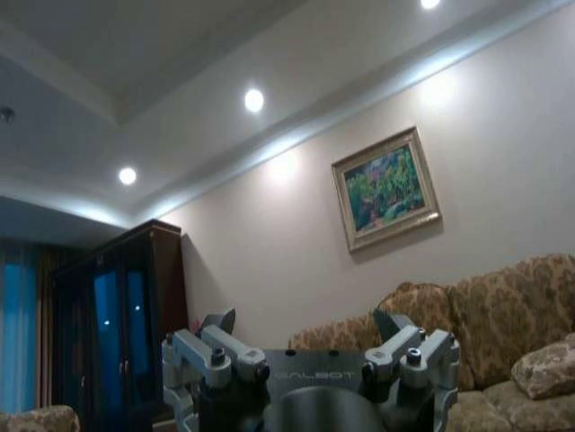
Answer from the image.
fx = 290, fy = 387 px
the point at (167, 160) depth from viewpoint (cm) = 312.9
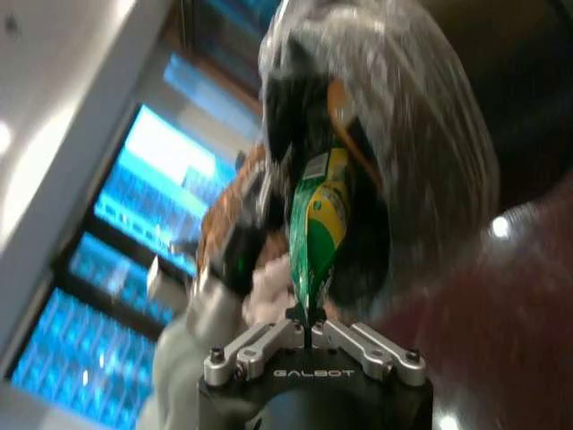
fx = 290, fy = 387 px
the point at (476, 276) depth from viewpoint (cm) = 55.3
